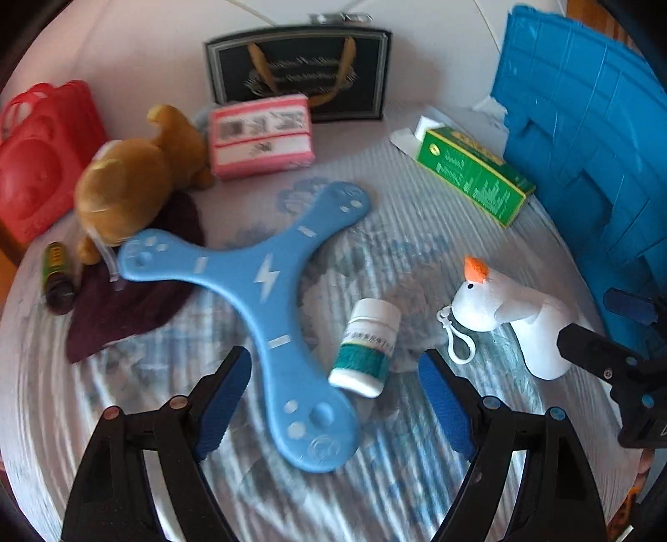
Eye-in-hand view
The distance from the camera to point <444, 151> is 10.5 in.
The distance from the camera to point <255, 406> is 6.0 in.
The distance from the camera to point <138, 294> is 6.9 in.
